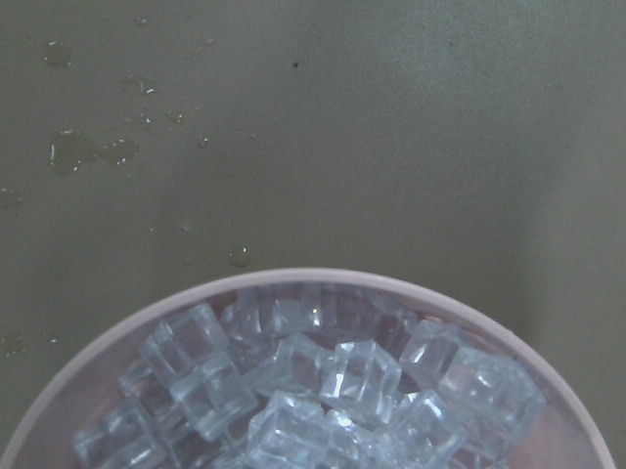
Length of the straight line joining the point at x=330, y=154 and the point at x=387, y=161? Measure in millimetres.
29
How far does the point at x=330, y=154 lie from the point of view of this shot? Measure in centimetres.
22.1
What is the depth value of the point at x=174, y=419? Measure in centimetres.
17.3
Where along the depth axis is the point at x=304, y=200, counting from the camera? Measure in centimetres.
22.3
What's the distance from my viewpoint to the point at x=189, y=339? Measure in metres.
0.169
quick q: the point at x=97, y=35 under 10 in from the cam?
yep
